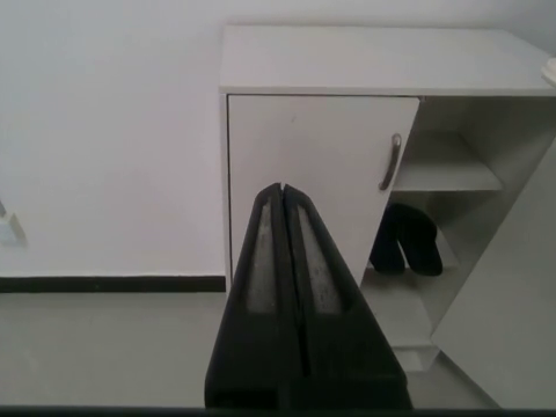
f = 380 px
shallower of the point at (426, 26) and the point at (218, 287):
point at (426, 26)
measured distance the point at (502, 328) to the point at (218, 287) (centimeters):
68.1
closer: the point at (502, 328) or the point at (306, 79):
point at (306, 79)
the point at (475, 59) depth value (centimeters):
56.0
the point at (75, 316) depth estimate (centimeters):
100.2
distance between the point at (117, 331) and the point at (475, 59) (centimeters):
98.5
